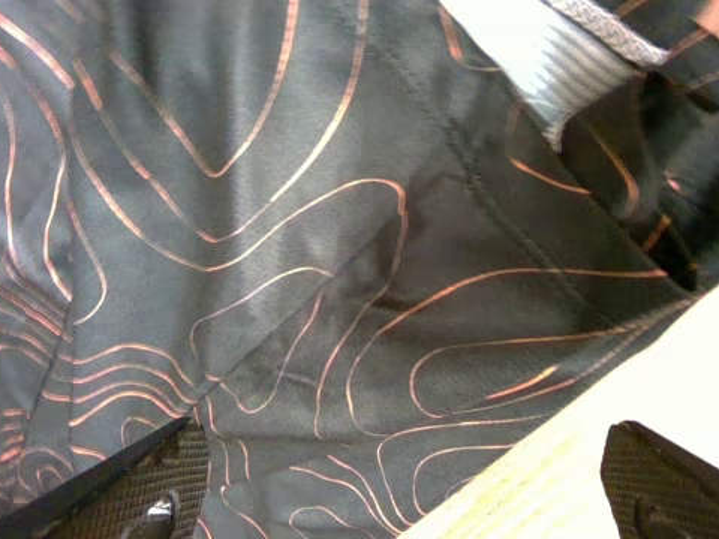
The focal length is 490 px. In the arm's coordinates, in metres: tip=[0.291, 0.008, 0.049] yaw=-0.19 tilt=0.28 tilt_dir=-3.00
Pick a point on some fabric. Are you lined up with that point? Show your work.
Fabric: pixel (274, 238)
Spot straight below the gripper: (457, 290)
Offset right in the image: about -0.059 m
Offset up in the image: about 0.009 m
Image right, in the arm's axes = (cos(yaw), sin(yaw)) = (cos(-0.19), sin(-0.19)) = (0.982, -0.189)
Image up, in the arm's axes = (-sin(yaw), cos(yaw)) = (0.189, 0.982)
Move = offset right * image right + offset up * image up = -0.059 * (0.982, -0.189) + 0.009 * (0.189, 0.982) = (-0.056, 0.020) m
Target = tip + move = (0.291, 0.008) + (-0.056, 0.020) = (0.235, 0.028) m
Length of the move = sqrt((-0.056)^2 + 0.020^2) = 0.059 m
Lined up (within 0.02 m)? 0.059 >= 0.02, so no
